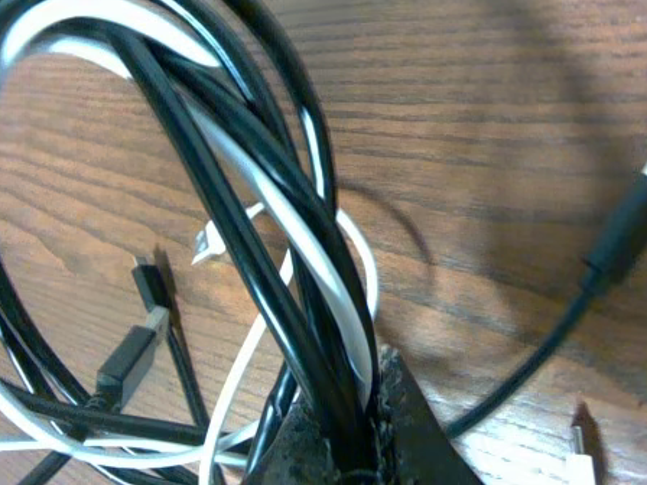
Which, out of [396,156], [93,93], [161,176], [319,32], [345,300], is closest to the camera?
[345,300]

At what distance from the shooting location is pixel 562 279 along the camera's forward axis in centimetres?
13.3

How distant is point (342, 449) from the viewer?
7.3 cm

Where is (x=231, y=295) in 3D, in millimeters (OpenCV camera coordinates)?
(-37, 22, 196)

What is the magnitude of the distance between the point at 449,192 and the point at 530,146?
29mm

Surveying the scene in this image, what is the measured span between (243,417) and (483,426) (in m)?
0.092

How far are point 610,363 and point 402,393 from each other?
82 millimetres

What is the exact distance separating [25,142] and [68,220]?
77 mm

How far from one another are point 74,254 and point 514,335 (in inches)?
8.81

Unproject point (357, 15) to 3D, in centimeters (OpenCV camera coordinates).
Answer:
(1.4, -9.1, 18.4)

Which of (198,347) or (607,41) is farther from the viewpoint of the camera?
(198,347)

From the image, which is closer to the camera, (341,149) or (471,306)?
(471,306)

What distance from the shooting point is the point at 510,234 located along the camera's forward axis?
0.142 m

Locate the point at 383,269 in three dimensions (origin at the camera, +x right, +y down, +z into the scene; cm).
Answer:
(2.1, 0.9, 16.3)

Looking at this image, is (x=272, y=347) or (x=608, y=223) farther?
(x=272, y=347)

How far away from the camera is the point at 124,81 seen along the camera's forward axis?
0.837ft

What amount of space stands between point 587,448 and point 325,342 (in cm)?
9.3

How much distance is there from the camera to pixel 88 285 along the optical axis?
0.805ft

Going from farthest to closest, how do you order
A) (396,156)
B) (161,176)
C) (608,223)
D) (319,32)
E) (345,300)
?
1. (161,176)
2. (319,32)
3. (396,156)
4. (608,223)
5. (345,300)

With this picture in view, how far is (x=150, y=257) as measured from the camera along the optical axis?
22.4 centimetres

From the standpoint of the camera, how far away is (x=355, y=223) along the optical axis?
0.171 meters

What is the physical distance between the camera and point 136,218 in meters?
0.234

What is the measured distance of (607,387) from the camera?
124 millimetres
